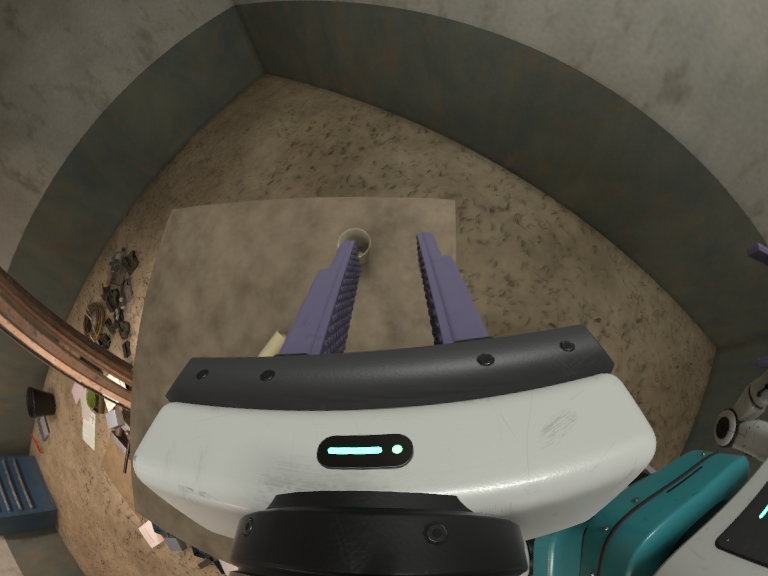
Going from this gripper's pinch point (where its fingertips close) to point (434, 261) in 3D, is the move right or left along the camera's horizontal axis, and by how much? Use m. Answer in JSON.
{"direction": "right", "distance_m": 0.023}

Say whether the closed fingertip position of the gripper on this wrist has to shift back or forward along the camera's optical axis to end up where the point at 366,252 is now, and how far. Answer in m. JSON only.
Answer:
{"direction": "forward", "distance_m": 0.272}

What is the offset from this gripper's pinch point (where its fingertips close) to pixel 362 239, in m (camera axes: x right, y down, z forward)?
(-0.040, -0.059, 0.302)

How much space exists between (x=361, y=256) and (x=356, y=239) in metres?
0.05

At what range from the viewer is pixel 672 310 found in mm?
1135

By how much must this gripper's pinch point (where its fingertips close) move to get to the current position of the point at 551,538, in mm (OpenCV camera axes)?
(282, 450, 112)

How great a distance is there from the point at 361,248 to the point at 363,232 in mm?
50

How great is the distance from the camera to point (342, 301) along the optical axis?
0.474 feet

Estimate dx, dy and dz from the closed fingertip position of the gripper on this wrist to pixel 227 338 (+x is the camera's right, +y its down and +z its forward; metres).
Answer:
(-0.300, 0.121, 0.300)

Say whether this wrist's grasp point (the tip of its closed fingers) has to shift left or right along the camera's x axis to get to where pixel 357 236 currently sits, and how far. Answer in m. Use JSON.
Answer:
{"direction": "left", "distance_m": 0.048}

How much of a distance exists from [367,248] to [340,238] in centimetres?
5.8

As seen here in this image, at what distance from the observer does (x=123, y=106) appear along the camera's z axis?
3.911ft

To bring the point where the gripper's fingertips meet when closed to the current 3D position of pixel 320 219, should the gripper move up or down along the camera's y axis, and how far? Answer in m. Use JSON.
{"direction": "up", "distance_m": 0.108}

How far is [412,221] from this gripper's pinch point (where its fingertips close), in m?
0.35

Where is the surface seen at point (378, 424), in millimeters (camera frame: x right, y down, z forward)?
(-1, 28, 58)

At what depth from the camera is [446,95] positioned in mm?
1277

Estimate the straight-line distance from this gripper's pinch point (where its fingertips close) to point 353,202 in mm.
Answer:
388

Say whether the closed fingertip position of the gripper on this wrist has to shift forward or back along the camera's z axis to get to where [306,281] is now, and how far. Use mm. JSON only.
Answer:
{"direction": "forward", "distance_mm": 317}

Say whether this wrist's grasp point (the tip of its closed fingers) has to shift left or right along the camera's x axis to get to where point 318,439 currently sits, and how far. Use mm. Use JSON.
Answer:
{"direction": "left", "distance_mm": 16}

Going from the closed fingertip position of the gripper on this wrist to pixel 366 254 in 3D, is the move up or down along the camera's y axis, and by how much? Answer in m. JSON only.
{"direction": "up", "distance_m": 0.030}
